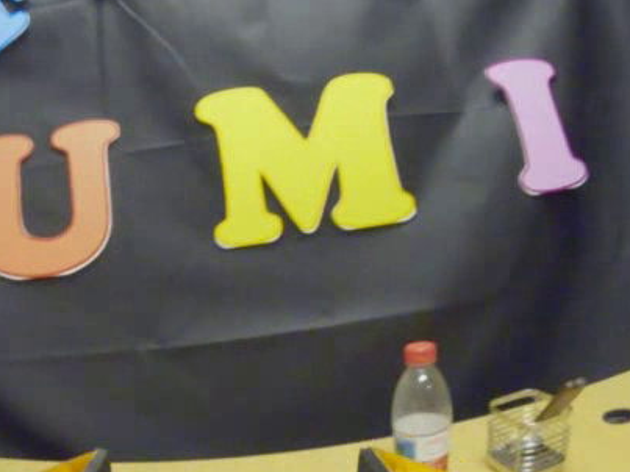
### Is the camera closer to the point at (x=466, y=94) than to the red cap at (x=421, y=355)?
Nope

### Let me know the depth of the point at (x=394, y=3). Give it in inches. No need to be exact. Reply in plain English.
The distance from the camera to the point at (x=394, y=3) is 36 inches.

### Need depth of the point at (x=405, y=135) from the camera. Give it in inches. No need to be exact. Reply in plain English.
Seen from the camera, the point at (x=405, y=135) lies at a depth of 36 inches.

### What's the distance to the point at (x=571, y=189) from the camera position? Give it in inches. No need to be exact. Reply in plain English.
Along the camera's viewing axis, the point at (x=571, y=189) is 37 inches out.

### how far away is the point at (x=263, y=261) from the camera in this shot
Give it in inches. No need to be exact. Reply in plain English.
The distance between the camera and the point at (x=263, y=261) comes out to 34 inches.

